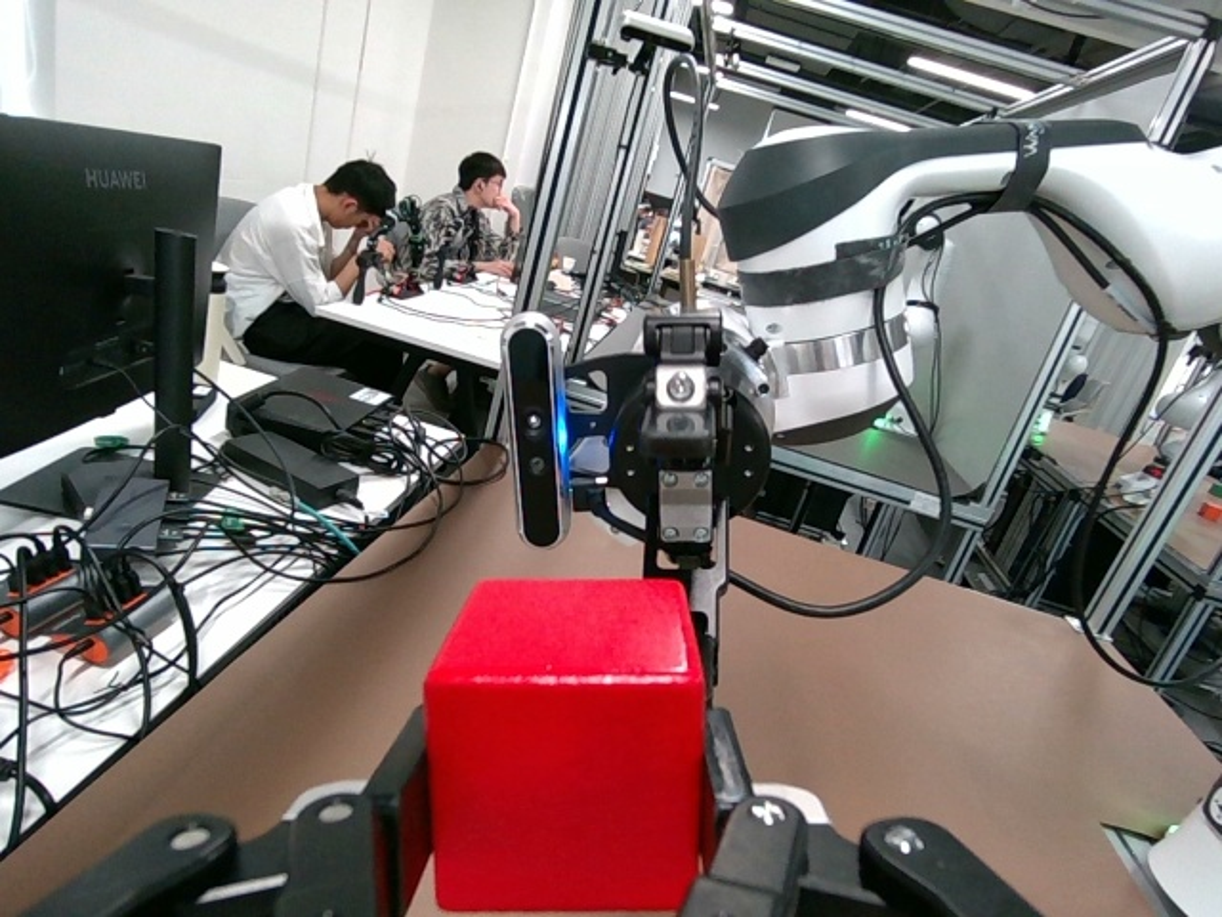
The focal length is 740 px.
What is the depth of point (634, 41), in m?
1.165
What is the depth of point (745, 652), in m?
0.989
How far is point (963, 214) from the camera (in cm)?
45.8
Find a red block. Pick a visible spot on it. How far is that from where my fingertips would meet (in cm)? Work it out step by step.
Where the fingertips would meet: pixel (570, 746), depth ≈ 16.4 cm
Red block: pixel (562, 686), depth ≈ 12.7 cm
Forward = object depth − fingertip depth = 12.7 − 16.4 = -3.7 cm
Right of the fingertips ≈ 0.1 cm
Down from the fingertips ≈ -2.4 cm
Total distance = √(forward² + right² + down²) = √((-3.7)² + 0.1² + (-2.4)²) = 4.4 cm
